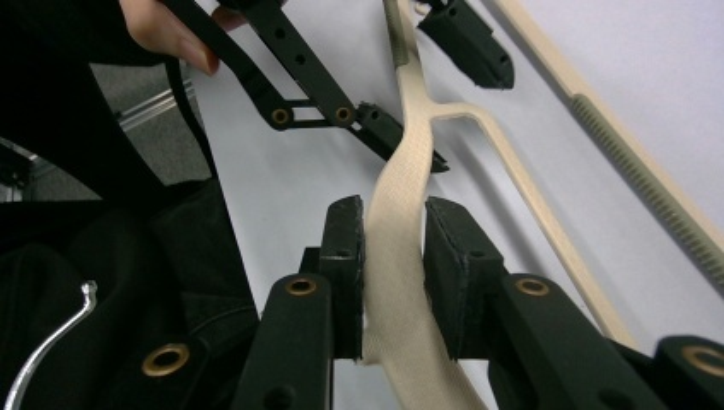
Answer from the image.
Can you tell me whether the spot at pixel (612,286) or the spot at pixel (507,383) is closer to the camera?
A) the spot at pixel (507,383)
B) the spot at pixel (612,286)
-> A
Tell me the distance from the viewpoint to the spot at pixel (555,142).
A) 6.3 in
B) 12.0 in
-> A
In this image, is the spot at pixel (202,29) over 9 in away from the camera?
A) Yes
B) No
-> B
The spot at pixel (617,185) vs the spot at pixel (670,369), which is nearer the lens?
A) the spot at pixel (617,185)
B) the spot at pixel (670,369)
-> B
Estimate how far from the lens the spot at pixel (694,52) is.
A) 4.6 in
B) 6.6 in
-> B
